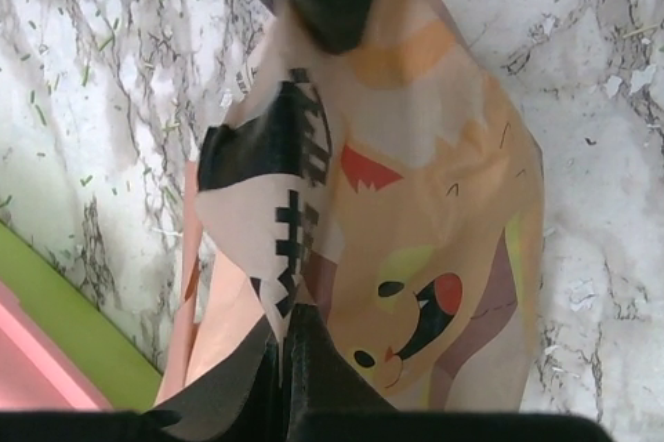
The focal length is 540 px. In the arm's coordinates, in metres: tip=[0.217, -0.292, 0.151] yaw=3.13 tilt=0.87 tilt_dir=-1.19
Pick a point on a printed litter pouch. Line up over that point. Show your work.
Printed litter pouch: at (372, 177)
Where the gripper would land: (411, 265)
Error right in the picture ≈ 0.020 m (measured parallel to the ground, though from here the point appears left of the landing spot)
Error up in the picture ≈ 0.038 m
Picture right, in the arm's axes = (cos(yaw), sin(yaw)) = (cos(3.13), sin(3.13)) = (-1.000, 0.012)
Picture up, in the arm's axes = (-sin(yaw), cos(yaw)) = (-0.012, -1.000)
Move = error right × picture right + error up × picture up = 0.020 × (-1.000, 0.012) + 0.038 × (-0.012, -1.000) = (-0.020, -0.038) m
New position = tip + move = (0.217, -0.292) + (-0.020, -0.038) = (0.197, -0.330) m
Distance to move = √((-0.020)² + (-0.038)²) = 0.043 m
Lined up before the move (within 0.02 m)? 0.043 ≥ 0.02, so no
